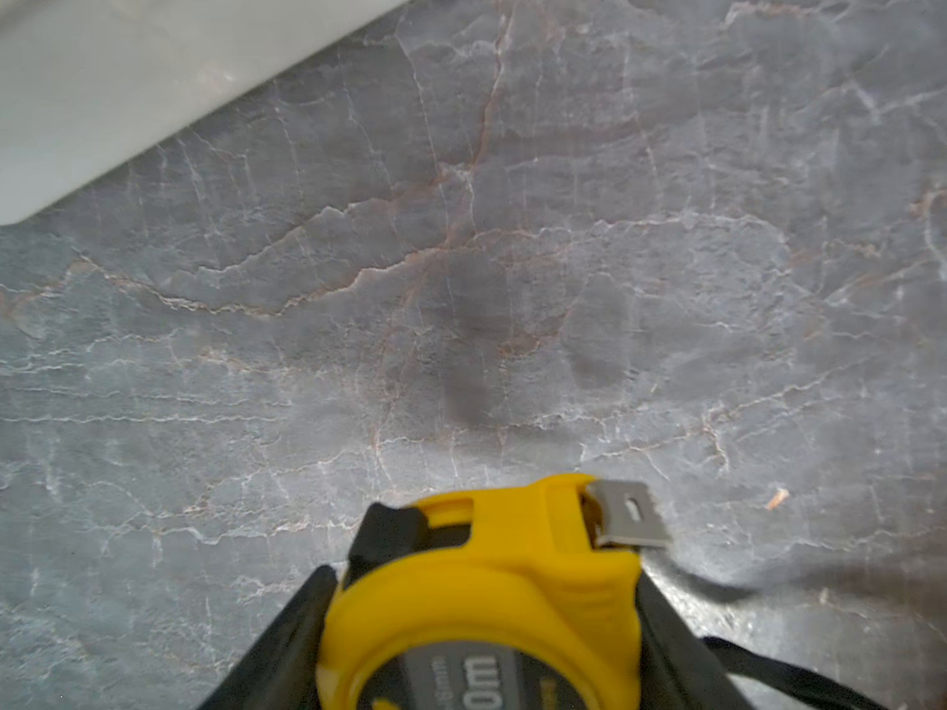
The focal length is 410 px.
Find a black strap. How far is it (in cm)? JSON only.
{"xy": [810, 688], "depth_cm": 14.4}
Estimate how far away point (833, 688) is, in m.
0.145
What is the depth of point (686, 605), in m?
0.149
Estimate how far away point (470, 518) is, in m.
0.080
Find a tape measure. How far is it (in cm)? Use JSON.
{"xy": [481, 634], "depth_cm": 6.5}
